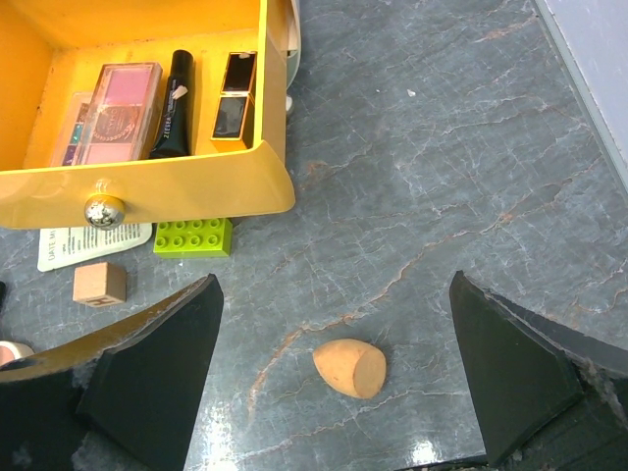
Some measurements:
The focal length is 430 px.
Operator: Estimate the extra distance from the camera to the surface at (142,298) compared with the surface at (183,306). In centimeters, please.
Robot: 27.1 cm
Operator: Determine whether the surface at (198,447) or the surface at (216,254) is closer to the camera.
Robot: the surface at (198,447)
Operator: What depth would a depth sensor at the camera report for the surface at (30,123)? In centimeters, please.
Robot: 34.6 cm
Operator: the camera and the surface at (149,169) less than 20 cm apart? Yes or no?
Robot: no
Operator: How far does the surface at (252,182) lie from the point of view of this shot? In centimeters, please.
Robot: 24.8 cm
